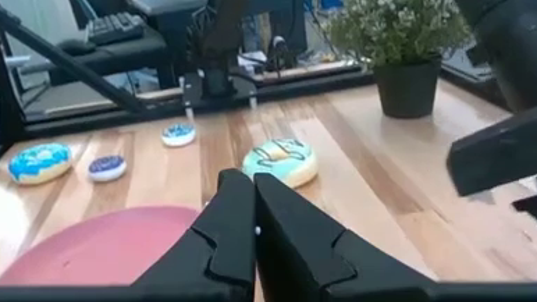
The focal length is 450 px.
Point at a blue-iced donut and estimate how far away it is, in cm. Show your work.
Position in the image: (42, 163)
Edges: (10, 171), (70, 156)
Apparent size = √((70 - 10)² + (171 - 156)²) = 62 px
True size ≈ 7.9 cm
Distance = focal length · true size / apparent size = 450 · 7.9 / 62 = 57.3 cm
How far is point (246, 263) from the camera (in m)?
0.06
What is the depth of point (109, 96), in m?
0.77
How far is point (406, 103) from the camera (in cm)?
59.9
